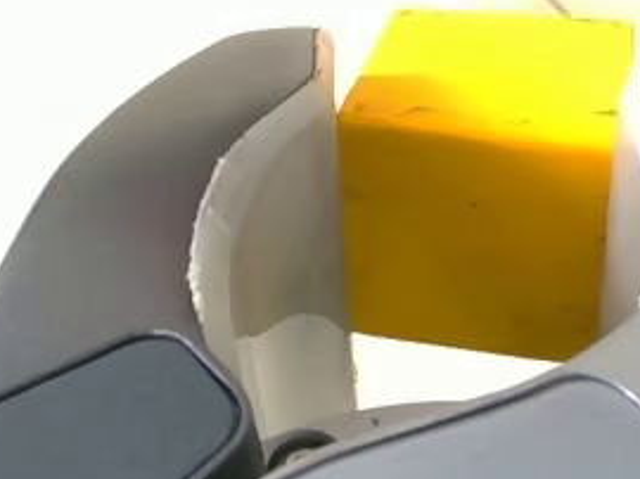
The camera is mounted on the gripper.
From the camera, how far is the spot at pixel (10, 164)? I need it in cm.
26.4
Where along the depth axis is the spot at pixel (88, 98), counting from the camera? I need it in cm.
24.0
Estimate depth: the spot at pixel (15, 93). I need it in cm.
24.8
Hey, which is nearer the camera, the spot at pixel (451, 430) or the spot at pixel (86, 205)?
spot at pixel (451, 430)
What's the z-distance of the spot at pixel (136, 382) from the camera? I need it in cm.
7.2
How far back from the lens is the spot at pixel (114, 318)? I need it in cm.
7.7
